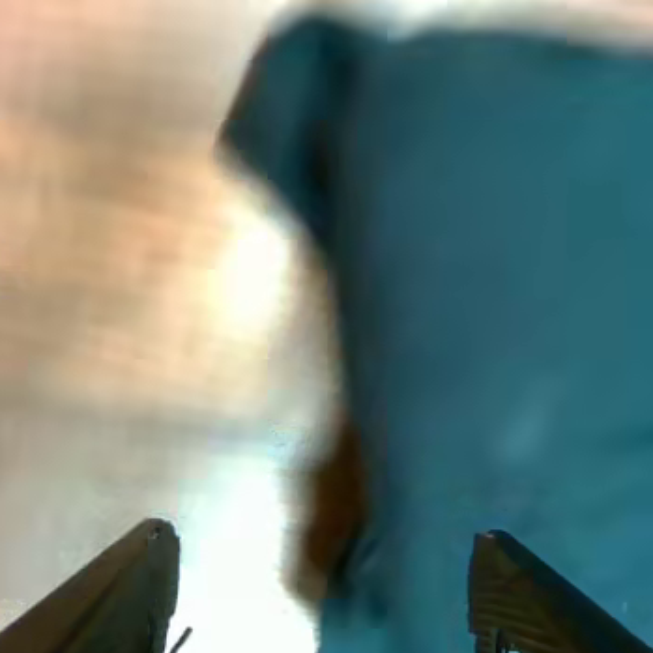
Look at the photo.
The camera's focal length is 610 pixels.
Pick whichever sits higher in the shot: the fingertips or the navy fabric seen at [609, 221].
In the shot, the navy fabric seen at [609, 221] appears higher than the fingertips.
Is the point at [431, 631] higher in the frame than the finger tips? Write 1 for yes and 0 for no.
0.
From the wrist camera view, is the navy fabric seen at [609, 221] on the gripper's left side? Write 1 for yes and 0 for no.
0
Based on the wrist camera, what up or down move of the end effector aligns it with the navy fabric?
0.9 in up in the tool frame.
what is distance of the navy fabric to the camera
About 7.1 in from the camera.
